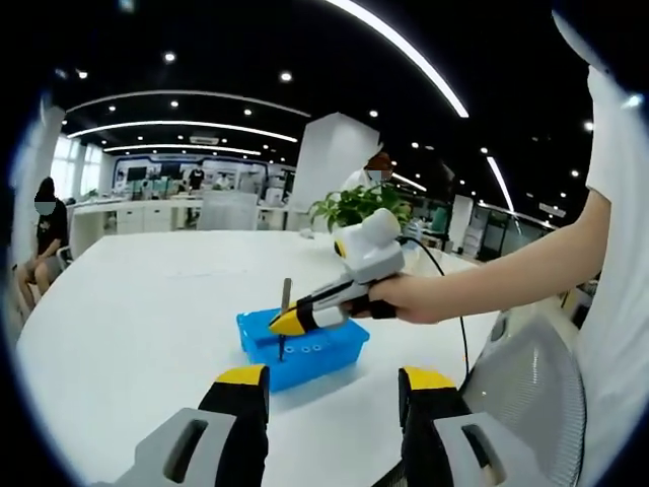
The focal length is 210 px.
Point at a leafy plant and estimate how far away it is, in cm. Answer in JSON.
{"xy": [343, 208], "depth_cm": 79.5}
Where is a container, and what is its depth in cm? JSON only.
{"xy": [320, 352], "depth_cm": 24.4}
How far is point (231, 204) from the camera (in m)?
1.537
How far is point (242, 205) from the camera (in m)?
1.592
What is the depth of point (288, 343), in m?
0.323
